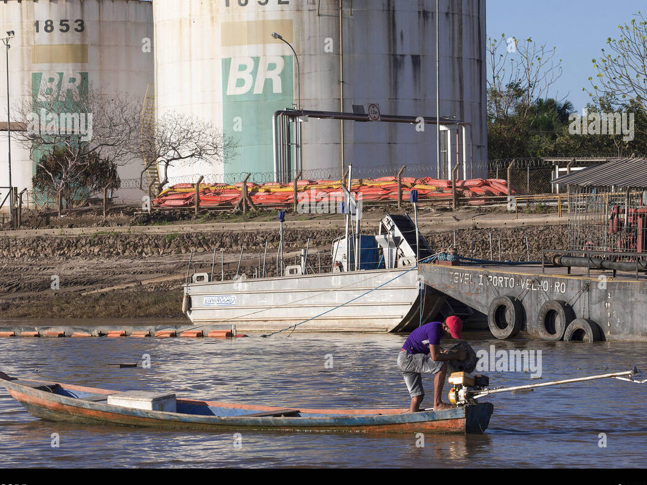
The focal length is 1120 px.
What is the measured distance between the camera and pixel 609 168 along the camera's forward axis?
3300 centimetres

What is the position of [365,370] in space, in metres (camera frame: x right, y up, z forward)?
(0.97, -2.95, 25.74)

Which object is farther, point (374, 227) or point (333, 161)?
point (333, 161)

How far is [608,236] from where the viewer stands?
3283cm

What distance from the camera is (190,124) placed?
62921mm

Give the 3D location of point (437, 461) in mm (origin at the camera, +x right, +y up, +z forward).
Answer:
(1648, -3169, 16178)

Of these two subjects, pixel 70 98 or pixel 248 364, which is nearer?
pixel 248 364

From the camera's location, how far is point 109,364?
92.4 feet

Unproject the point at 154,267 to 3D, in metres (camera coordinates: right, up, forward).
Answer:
(-6.99, -1.02, 46.36)

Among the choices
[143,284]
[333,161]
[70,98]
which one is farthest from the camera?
[70,98]

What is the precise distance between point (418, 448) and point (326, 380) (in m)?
7.52

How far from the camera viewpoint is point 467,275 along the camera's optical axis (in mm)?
32082

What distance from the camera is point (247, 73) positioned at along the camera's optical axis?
6132 cm

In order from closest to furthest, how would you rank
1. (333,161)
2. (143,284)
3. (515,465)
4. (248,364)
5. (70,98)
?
(515,465)
(248,364)
(143,284)
(333,161)
(70,98)

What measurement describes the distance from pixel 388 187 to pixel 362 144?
28.3 feet

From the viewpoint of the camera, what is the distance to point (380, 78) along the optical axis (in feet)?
201

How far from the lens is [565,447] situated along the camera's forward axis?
55.7 ft

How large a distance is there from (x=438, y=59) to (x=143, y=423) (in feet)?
143

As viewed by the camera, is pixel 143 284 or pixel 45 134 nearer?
pixel 143 284

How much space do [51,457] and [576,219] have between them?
23474mm

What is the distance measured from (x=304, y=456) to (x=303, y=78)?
1793 inches

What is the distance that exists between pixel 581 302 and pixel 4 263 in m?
29.2
